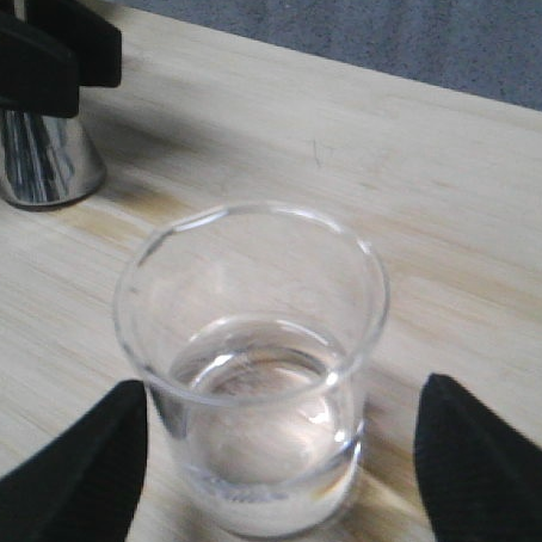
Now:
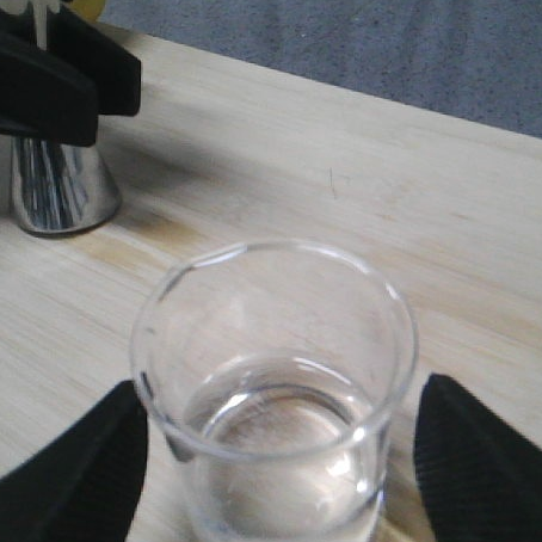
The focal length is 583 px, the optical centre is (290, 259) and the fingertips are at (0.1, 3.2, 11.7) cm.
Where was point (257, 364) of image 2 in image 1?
[239, 327]
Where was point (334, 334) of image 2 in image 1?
[316, 298]
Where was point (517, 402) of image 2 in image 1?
[492, 360]
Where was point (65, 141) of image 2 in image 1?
[46, 113]
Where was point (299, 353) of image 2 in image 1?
[279, 316]
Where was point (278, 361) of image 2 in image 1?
[260, 323]
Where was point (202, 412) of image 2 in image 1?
[187, 372]
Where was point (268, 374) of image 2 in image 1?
[252, 335]
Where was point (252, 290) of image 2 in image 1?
[232, 255]
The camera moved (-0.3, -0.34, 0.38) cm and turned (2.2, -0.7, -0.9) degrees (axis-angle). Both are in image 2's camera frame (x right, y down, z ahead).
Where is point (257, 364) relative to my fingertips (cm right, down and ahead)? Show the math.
Match in image 1: (239, 327)
Lens distortion: small
Corrected for the turn = (239, 327) rotated by (-2.2, 0.7, 0.9) degrees = (245, 349)
Parallax in y = 349 - 364 = -15 px
Pixels from centre = 349 - 259 = 90 px
Depth = (focal length * move down - pixels from centre * move ahead) / parallax = (583 * (-0.34) - 90 * 0.38) / (-15) = (-198.22 - 34.2) / (-15) = -232.42 / (-15) = 15.5 cm
Right of the camera = (x - centre x) * depth / focal length = (257 - 290) * 15.5 / 583 = -0.9 cm
Down from the camera = (y - centre y) * depth / focal length = (364 - 259) * 15.5 / 583 = 2.8 cm
From the fingertips = (right, down, depth) - fingertips = (-0.9, 2.8, 15.5) - (0.1, 3.2, 11.7) = (-1.0, -0.4, 3.8) cm
Between the fingers? no
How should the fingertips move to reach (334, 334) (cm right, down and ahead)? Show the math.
Match in image 1: (316, 298)
Lens distortion: small
Corrected for the turn = (316, 298) rotated by (-2.2, 0.7, 0.9) degrees = (322, 321)
Parallax in y = 321 - 334 = -13 px
Pixels from centre = 321 - 259 = 62 px
Depth = (focal length * move down - pixels from centre * move ahead) / parallax = (583 * (-0.34) - 62 * 0.38) / (-13) = (-198.22 - 23.56) / (-13) = -221.78 / (-13) = 17.1 cm
Right of the camera = (x - centre x) * depth / focal length = (334 - 290) * 17.1 / 583 = 1.3 cm
Down from the camera = (y - centre y) * depth / focal length = (334 - 259) * 17.1 / 583 = 2.2 cm
From the fingertips = (right, down, depth) - fingertips = (1.3, 2.2, 17.1) - (0.1, 3.2, 11.7) = (1.2, -1.0, 5.4) cm
Between the fingers? no
